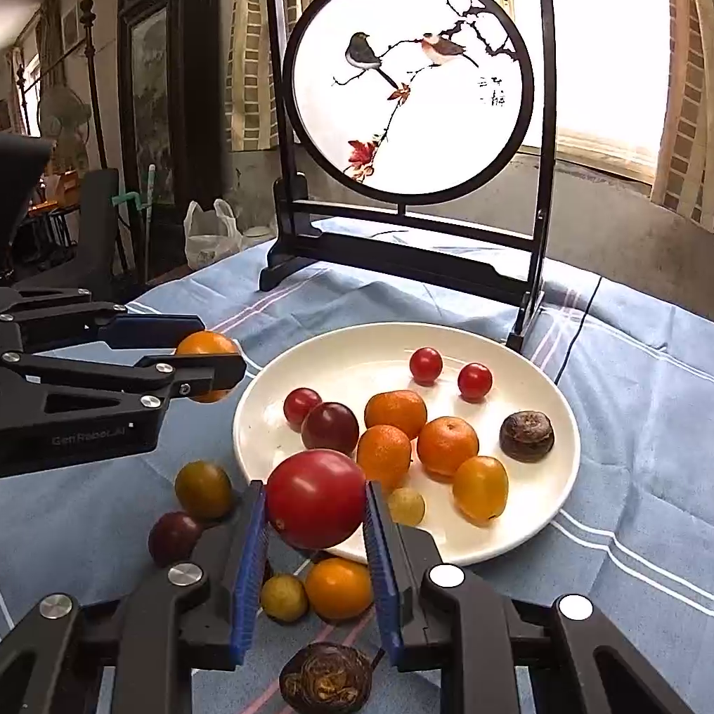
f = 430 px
Input: If you counted objects on each side of the photo's vertical midline, which side's count, left or right, would include the cloth seen at (679, 456)?
[A] right [B] left
Output: A
Input: If the arm adds an item to the left end of the row formed by the large orange fruit seen at (448, 440) and the wrinkled dark brown fruit seen at (327, 681), which one does it go next to, the large orange fruit seen at (448, 440) or the wrinkled dark brown fruit seen at (327, 681)?
[A] the large orange fruit [B] the wrinkled dark brown fruit
Output: B
